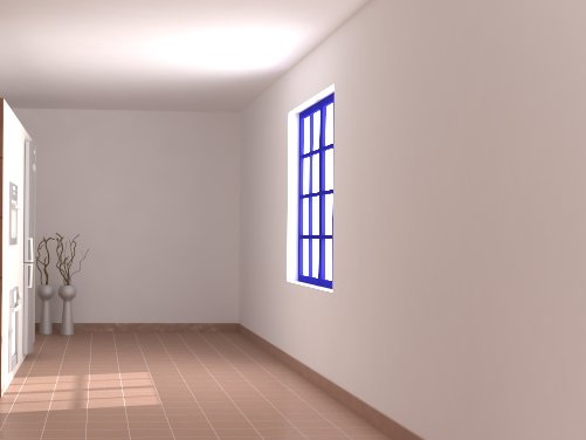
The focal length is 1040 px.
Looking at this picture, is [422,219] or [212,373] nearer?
[422,219]

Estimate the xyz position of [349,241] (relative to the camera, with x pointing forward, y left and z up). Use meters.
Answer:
(6.74, -0.36, -0.14)

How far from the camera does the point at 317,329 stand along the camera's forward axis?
7644 mm

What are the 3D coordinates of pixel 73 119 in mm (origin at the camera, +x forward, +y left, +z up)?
(11482, 2464, 1124)

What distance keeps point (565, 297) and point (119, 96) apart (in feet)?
24.3

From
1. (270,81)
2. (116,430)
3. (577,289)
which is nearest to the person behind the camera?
(577,289)

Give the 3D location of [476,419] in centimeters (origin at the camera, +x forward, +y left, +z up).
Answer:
(450, -78, -85)

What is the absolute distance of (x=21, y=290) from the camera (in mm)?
8526

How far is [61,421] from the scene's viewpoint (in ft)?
19.4

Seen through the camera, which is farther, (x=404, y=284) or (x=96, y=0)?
(x=96, y=0)

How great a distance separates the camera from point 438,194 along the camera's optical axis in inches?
198

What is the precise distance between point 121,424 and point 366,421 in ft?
4.75

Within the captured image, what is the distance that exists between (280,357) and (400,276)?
3.66 m

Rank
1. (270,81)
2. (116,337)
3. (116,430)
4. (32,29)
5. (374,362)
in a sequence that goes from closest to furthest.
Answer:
(116,430) < (374,362) < (32,29) < (270,81) < (116,337)

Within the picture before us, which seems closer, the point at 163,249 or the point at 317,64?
the point at 317,64

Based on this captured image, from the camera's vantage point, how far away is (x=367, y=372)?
6.24 meters

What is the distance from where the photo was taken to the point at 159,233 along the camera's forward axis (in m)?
11.6

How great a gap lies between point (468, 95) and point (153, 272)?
744cm

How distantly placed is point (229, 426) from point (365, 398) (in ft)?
2.91

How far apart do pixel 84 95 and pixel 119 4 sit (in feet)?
13.8

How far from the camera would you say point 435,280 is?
5.05 meters

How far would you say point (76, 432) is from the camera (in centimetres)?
562

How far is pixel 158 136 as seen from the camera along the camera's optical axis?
11.7 m
